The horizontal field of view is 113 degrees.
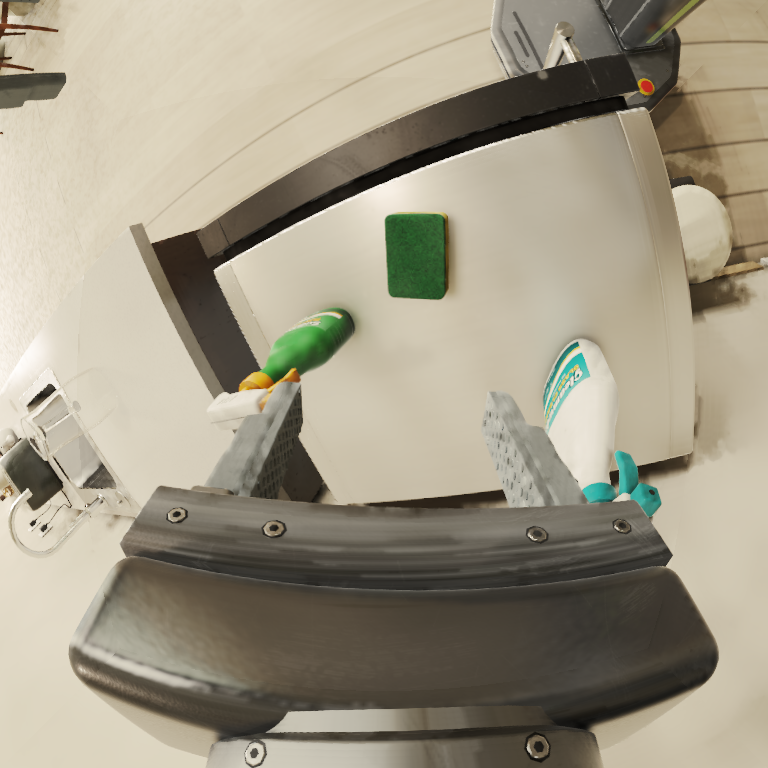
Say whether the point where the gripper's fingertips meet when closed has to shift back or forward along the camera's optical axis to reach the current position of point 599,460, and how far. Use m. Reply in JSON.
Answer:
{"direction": "forward", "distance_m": 0.123}

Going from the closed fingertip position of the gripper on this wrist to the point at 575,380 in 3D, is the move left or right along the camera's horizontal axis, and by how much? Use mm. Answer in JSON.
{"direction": "right", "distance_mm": 183}

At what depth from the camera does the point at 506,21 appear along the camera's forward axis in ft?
2.112

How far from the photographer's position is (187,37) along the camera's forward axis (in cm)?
103.6

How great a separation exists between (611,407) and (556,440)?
66 millimetres

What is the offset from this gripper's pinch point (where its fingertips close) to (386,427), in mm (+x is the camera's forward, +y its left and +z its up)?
(401, 1, -53)

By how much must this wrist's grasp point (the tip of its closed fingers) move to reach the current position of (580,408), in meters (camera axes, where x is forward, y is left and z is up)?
(0.163, -0.176, -0.013)

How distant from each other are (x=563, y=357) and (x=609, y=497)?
0.202 meters

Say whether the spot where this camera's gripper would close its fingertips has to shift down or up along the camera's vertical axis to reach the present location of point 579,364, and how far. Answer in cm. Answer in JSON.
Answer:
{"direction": "up", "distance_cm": 3.0}

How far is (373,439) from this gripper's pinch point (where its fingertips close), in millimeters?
426

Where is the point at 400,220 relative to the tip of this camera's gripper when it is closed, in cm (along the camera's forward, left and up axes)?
(22.1, -1.3, 18.1)

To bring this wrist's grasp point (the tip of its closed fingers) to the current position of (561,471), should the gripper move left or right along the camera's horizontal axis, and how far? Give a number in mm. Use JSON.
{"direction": "right", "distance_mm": 49}

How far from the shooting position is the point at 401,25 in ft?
2.934

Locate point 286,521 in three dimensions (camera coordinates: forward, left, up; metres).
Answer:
(0.070, 0.019, -0.026)

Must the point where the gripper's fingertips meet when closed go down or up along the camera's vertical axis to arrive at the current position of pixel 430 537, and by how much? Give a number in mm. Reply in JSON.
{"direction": "down", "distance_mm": 18}

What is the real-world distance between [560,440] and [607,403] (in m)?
0.059

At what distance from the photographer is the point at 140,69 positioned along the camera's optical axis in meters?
1.143

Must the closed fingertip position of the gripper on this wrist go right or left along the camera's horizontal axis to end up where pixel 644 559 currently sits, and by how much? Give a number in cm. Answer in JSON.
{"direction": "right", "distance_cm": 4.7}

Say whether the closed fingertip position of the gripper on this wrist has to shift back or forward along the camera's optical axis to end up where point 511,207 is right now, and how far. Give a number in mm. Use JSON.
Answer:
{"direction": "forward", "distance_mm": 209}

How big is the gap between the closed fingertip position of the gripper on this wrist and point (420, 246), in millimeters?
278
